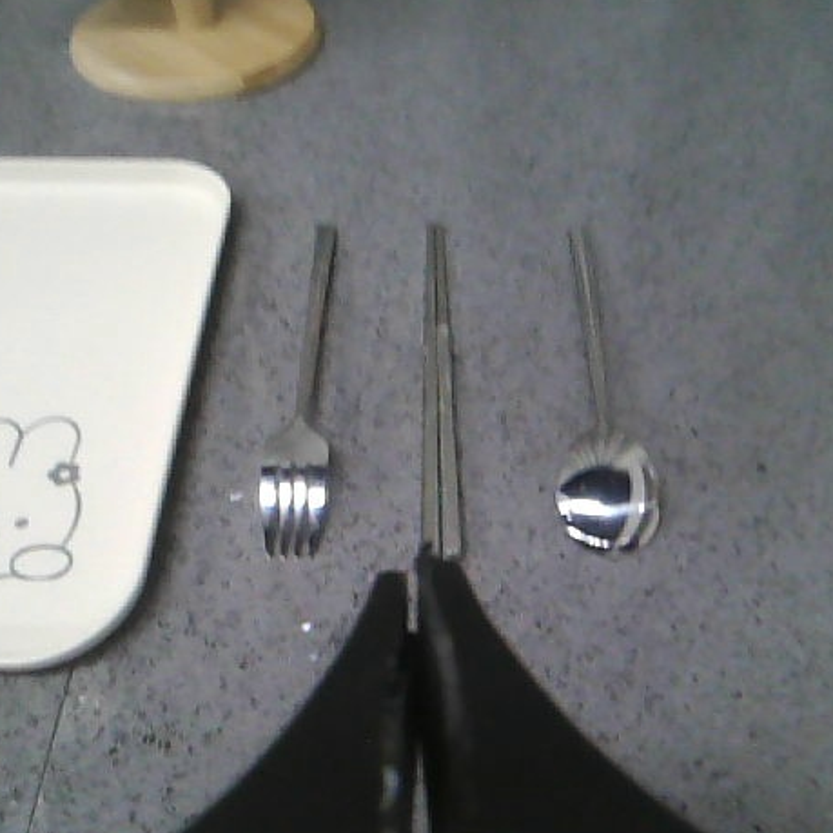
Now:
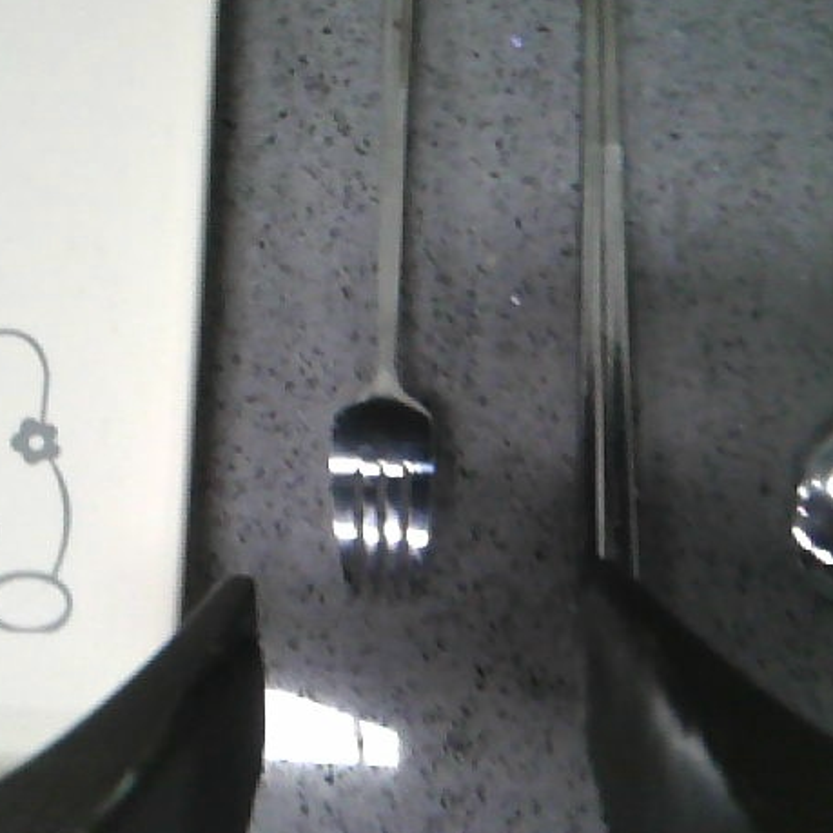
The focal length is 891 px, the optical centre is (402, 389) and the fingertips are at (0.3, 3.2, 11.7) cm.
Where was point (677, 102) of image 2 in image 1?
[482, 312]
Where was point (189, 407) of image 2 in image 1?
[170, 452]
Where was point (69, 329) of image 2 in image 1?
[98, 415]
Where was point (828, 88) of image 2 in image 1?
[566, 306]
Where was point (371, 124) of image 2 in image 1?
[301, 322]
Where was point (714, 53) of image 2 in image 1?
[501, 292]
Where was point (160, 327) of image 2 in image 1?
[158, 414]
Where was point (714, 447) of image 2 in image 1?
[509, 468]
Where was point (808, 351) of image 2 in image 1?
[563, 420]
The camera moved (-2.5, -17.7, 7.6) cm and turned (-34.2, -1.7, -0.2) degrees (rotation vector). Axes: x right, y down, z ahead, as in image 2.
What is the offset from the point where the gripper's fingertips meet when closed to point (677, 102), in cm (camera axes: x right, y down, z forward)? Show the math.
In image 1: (482, 312)
Lens distortion: small
With the camera's turn undone = (482, 312) rotated by (34.2, 1.7, 0.2) degrees = (538, -337)
Disparity in y = -337 - 102 = -439 px
Pixels from centre = -337 - 389 = -726 px
Depth = (focal length * move down - pixels from centre * move ahead) / disparity = (891 * (-17.7) - (-726) * 7.6) / (-439) = (-15770.7 - (-5517.6)) / (-439) = -10253.1 / (-439) = 23.4 cm
Right of the camera = (x - centre x) * depth / focal length = (677 - 402) * 23.4 / 891 = 7.2 cm
Down from the camera = (y - centre y) * depth / focal length = (102 - 389) * 23.4 / 891 = -7.5 cm
Offset = (right, down, depth) - fingertips = (7.2, -7.5, 23.4) - (0.3, 3.2, 11.7) = (6.9, -10.7, 11.7) cm
Between the fingers? no
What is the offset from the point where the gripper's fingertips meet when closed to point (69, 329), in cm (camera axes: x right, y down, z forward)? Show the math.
In image 1: (98, 415)
Lens distortion: small
With the camera's turn undone = (98, 415) rotated by (34.2, 1.7, 0.2) degrees = (76, -178)
Disparity in y = -178 - 329 = -507 px
Pixels from centre = -178 - 389 = -567 px
Depth = (focal length * move down - pixels from centre * move ahead) / disparity = (891 * (-17.7) - (-567) * 7.6) / (-507) = (-15770.7 - (-4309.2)) / (-507) = -11461.5 / (-507) = 22.6 cm
Right of the camera = (x - centre x) * depth / focal length = (69 - 402) * 22.6 / 891 = -8.4 cm
Down from the camera = (y - centre y) * depth / focal length = (329 - 389) * 22.6 / 891 = -1.5 cm
Offset = (right, down, depth) - fingertips = (-8.4, -1.5, 22.6) - (0.3, 3.2, 11.7) = (-8.7, -4.7, 10.9) cm
Between the fingers? no
